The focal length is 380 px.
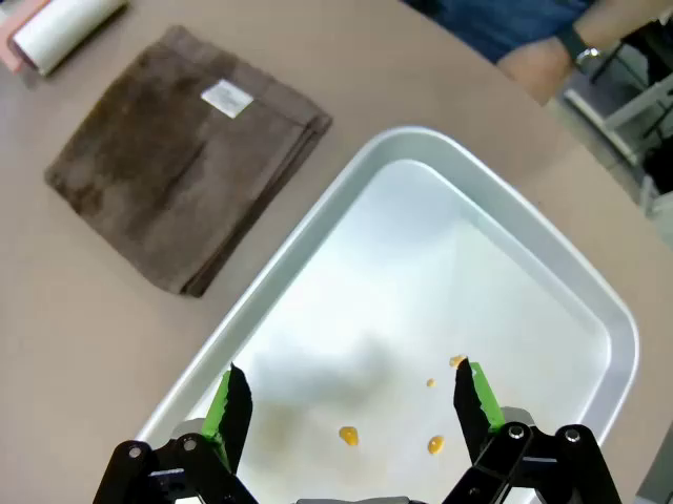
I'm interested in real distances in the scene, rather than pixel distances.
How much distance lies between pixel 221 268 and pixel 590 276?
27.8 cm

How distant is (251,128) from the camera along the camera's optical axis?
24.9cm

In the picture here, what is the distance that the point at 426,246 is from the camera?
0.265 m

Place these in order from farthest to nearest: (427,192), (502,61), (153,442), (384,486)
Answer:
(502,61)
(427,192)
(384,486)
(153,442)

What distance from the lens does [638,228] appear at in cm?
30.0

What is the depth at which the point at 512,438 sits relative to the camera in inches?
3.39

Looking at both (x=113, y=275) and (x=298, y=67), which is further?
(x=298, y=67)

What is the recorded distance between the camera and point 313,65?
27.9 centimetres

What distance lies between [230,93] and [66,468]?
307 mm

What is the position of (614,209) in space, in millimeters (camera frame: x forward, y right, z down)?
(298, 267, -48)

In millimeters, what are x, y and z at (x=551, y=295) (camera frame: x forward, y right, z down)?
(272, 171, 29)

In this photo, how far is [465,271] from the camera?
26.6cm

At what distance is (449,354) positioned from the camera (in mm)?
254

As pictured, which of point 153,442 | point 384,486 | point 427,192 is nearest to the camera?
point 153,442

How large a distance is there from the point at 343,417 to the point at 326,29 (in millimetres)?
304

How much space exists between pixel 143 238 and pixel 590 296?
342 millimetres

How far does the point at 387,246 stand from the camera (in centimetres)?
26.1

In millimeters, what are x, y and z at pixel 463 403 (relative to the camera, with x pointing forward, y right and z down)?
(120, 43, 49)

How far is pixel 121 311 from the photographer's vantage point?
231 millimetres

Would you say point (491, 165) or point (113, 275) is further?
point (491, 165)

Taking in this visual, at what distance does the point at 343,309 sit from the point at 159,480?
175 millimetres

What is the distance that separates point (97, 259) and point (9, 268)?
0.291 feet
